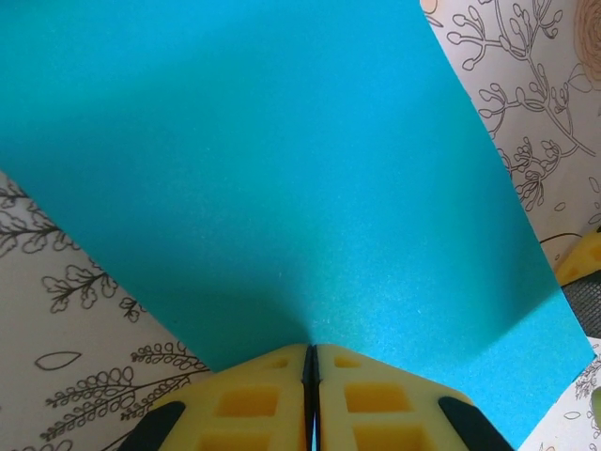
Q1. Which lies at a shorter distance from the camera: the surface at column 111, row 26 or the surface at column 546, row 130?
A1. The surface at column 111, row 26

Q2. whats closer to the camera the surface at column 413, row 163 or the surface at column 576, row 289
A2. The surface at column 413, row 163

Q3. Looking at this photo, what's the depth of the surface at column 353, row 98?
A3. 9.0 cm

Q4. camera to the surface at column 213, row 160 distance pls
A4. 7.5 cm

